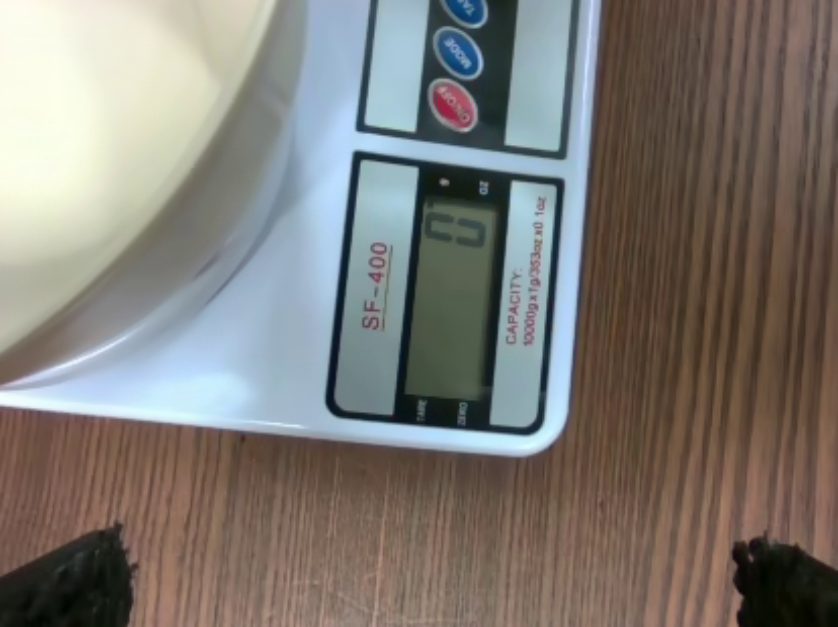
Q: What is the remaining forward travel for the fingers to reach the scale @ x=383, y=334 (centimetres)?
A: approx. 7.8 cm
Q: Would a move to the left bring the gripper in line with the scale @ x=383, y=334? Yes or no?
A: yes
